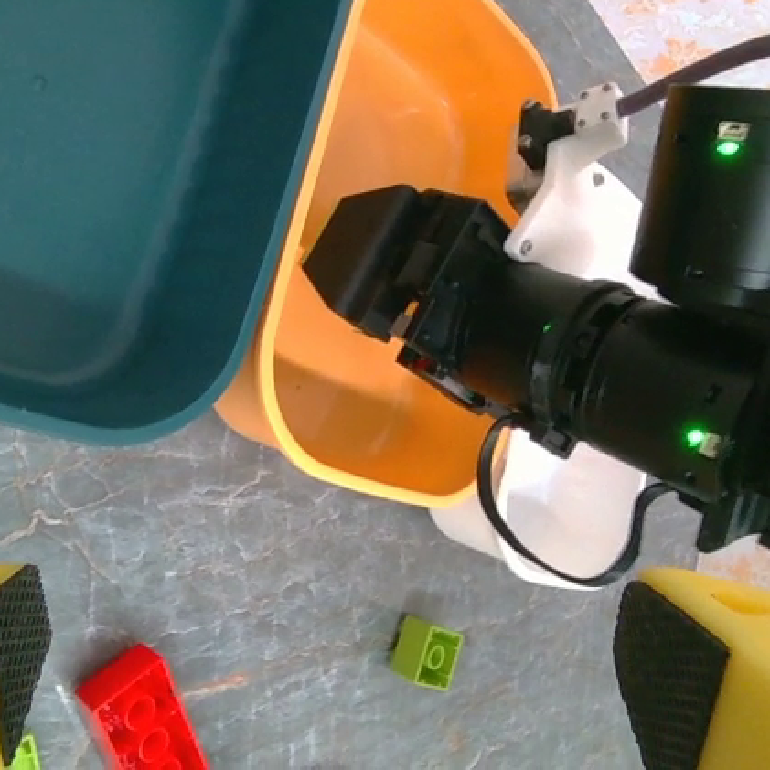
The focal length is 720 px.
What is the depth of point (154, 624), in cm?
30.8
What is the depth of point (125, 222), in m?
0.292
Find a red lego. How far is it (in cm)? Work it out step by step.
Pixel: (152, 716)
Endpoints: (99, 736), (182, 703)
Size in pixels = sqrt((182 - 99)^2 + (736 - 703)^2) = 89 px
True size ≈ 3.4 cm
Distance from the camera = focal length * true size / size in pixels = 720 * 3.4 / 89 = 27.5 cm
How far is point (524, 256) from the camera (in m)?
0.282
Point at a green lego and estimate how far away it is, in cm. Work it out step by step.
Pixel: (425, 652)
Endpoints: (414, 683), (434, 624)
Size in pixels = sqrt((434 - 414)^2 + (683 - 624)^2) = 62 px
True size ≈ 3.2 cm
Distance from the camera = focal length * true size / size in pixels = 720 * 3.2 / 62 = 37.2 cm
